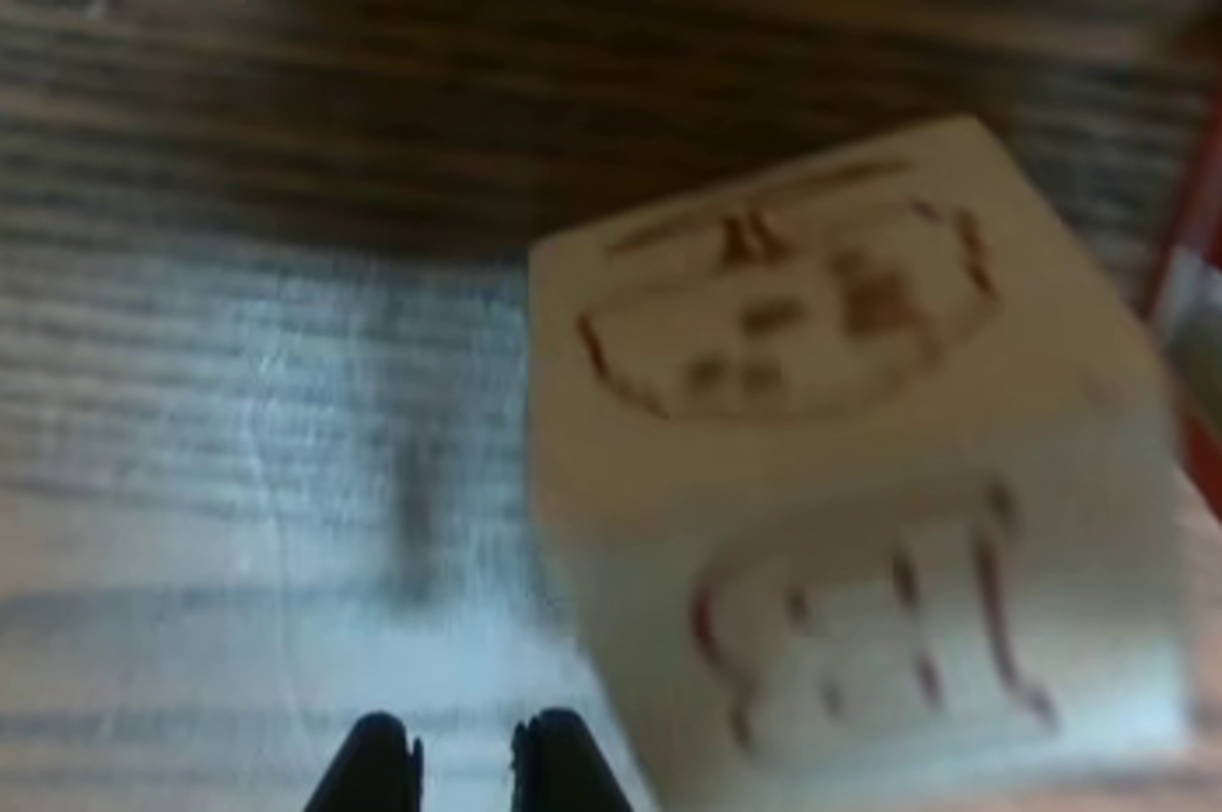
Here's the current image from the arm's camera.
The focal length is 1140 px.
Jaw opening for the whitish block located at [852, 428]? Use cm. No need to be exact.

3 cm

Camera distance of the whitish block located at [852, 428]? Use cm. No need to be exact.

5 cm

